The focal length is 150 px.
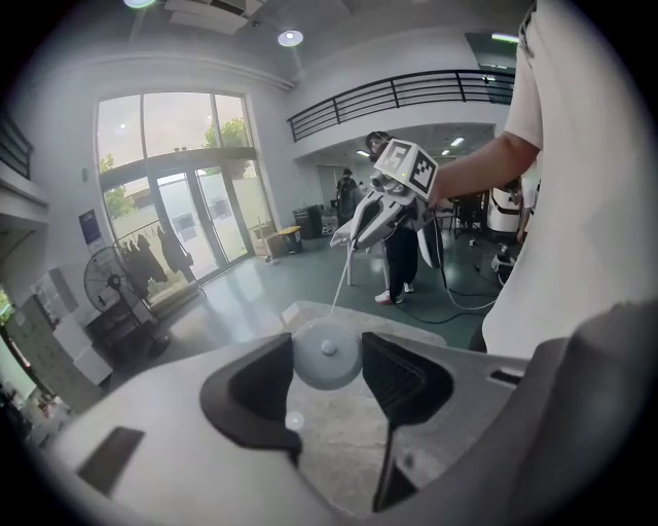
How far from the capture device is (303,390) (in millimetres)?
350

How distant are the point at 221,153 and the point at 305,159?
285.2cm

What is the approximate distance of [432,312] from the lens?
1314 millimetres

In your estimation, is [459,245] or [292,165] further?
[292,165]

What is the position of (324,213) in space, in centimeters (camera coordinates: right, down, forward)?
(-5.5, -158.7, 509.6)

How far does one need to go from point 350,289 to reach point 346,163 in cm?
734.4

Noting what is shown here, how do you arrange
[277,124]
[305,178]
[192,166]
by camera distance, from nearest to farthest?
[192,166] → [277,124] → [305,178]

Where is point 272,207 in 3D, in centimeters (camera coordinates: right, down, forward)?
(-149.1, -149.8, 411.2)

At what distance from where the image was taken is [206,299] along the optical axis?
232.8cm

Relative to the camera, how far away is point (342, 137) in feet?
11.041

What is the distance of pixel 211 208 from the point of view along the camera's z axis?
2.883 metres

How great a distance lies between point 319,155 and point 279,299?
5.729 m

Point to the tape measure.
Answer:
[327,353]

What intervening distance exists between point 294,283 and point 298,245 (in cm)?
134.1

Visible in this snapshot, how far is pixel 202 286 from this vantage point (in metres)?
2.814

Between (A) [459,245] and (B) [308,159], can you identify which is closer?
(A) [459,245]

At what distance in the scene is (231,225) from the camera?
11.025 feet

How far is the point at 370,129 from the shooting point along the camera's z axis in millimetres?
2970
